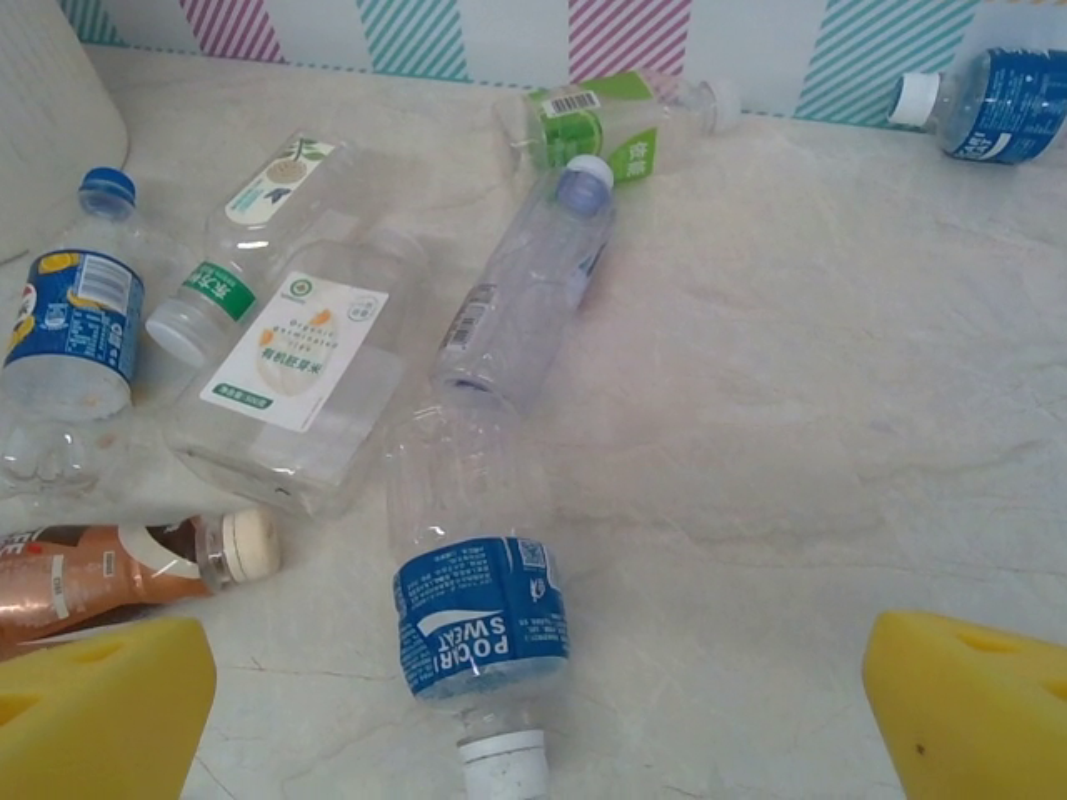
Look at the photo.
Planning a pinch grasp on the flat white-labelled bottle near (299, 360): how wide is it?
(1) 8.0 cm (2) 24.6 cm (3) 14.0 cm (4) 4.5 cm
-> (1) 8.0 cm
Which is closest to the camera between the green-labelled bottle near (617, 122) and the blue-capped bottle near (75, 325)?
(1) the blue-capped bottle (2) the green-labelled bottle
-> (1) the blue-capped bottle
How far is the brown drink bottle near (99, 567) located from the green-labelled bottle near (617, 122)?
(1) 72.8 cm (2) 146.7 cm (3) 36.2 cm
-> (3) 36.2 cm
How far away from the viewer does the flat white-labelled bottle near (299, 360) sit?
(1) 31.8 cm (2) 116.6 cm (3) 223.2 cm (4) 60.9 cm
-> (1) 31.8 cm
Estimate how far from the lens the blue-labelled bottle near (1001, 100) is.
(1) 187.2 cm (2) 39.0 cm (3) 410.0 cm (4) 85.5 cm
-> (2) 39.0 cm
